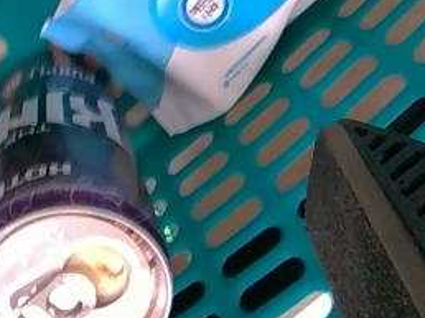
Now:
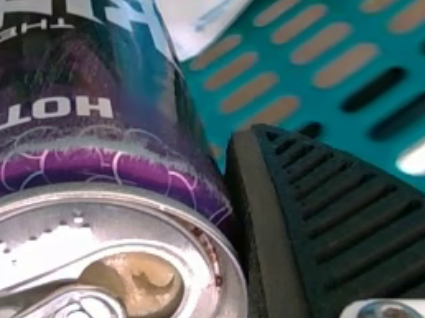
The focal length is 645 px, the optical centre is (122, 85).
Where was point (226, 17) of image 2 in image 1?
[250, 69]
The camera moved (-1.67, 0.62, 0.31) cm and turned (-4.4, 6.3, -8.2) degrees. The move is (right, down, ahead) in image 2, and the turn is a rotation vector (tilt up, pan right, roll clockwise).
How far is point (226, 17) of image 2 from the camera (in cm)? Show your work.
Same point in image 1: (250, 69)
Lens distortion: small
Without the rotation = (250, 69) rotated by (4.4, -6.3, 8.2) degrees = (183, 33)
Shift in x = 183 - 226 = -43 px
Pixels from centre = 183 - 122 = 61 px
Depth = (focal length × move right - pixels from centre × move ahead) / shift = (645 × (-1.67) - 61 × 0.31) / (-43) = (-1077.15 - 18.91) / (-43) = -1096.06 / (-43) = 25.5 cm
